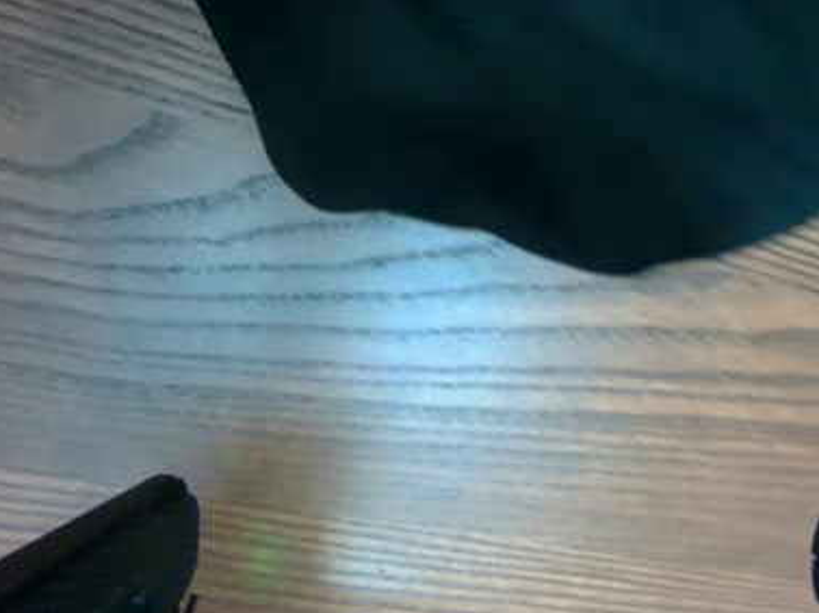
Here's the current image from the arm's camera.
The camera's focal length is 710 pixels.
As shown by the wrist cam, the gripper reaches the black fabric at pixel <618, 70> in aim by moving up.
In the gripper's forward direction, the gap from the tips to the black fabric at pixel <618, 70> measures 9 cm.
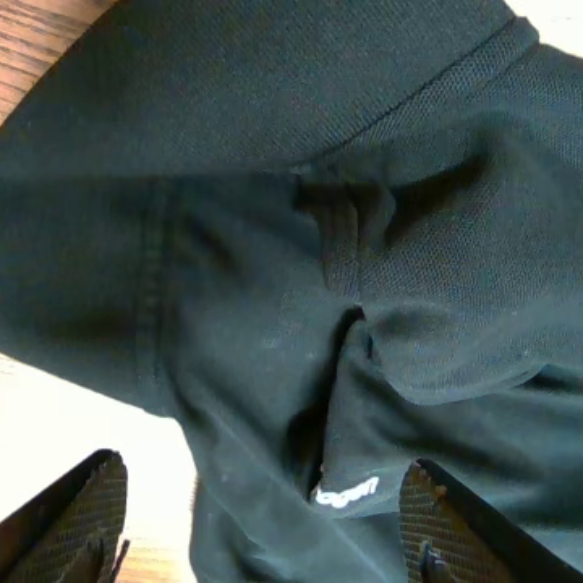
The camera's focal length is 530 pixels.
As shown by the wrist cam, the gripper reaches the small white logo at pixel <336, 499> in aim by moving down.
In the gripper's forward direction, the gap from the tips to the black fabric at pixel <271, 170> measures 10 cm.
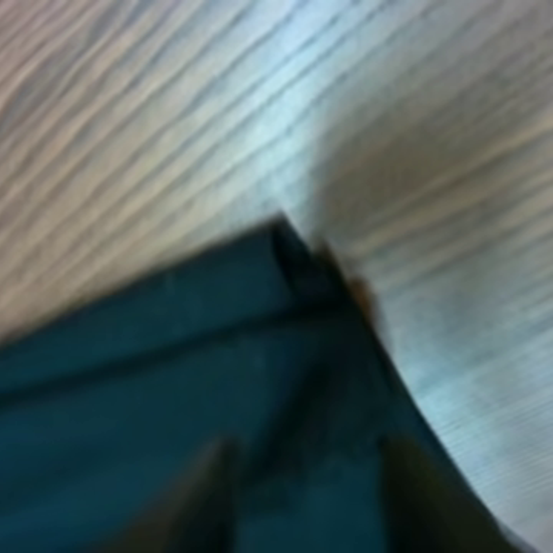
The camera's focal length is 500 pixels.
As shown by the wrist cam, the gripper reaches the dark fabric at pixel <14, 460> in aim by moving down.
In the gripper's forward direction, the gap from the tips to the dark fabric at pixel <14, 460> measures 12 cm.
